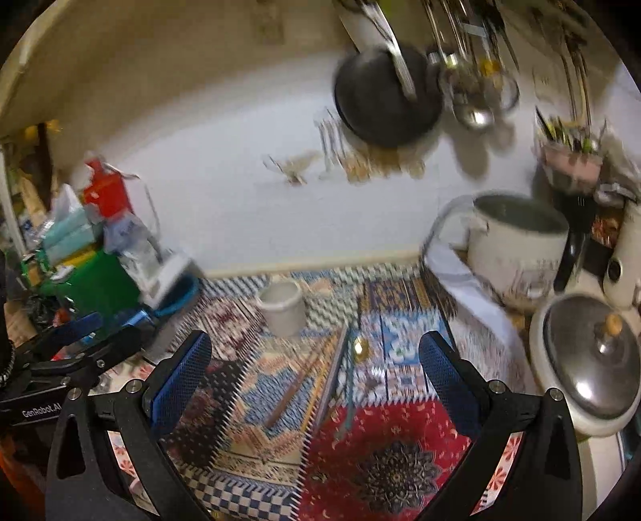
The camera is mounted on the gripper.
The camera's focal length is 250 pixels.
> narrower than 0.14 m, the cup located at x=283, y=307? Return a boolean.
True
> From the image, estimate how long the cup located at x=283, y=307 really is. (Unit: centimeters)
12.0 cm
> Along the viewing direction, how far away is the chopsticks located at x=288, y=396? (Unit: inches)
14.4 in
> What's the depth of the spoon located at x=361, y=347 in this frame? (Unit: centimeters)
43.0 cm
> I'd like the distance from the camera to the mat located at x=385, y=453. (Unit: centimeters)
25.5 cm
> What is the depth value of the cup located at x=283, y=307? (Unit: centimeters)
43.8 cm
